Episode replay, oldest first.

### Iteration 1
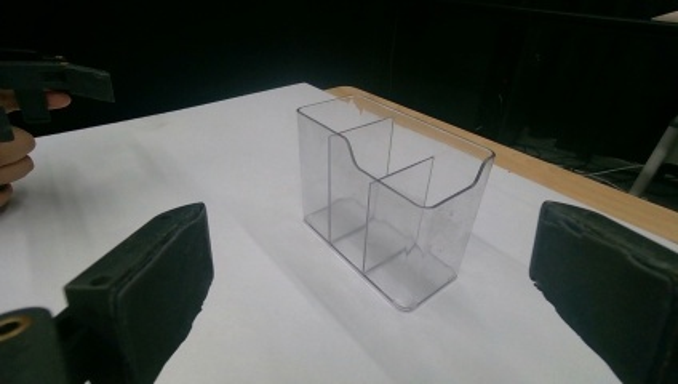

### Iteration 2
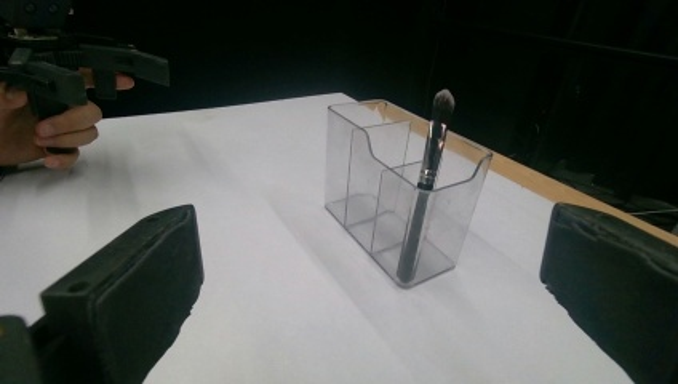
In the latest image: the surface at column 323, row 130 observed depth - 52.3 cm
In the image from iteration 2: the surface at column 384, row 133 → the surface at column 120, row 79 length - 27.4 cm
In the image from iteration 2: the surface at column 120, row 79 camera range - 35.0 cm
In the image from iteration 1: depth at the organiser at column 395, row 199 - 19.6 cm
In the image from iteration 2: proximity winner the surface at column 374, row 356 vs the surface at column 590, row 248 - the surface at column 590, row 248
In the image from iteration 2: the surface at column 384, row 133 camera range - 28.8 cm
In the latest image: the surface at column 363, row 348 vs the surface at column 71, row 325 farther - the surface at column 363, row 348
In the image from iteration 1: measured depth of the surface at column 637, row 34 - 83.5 cm
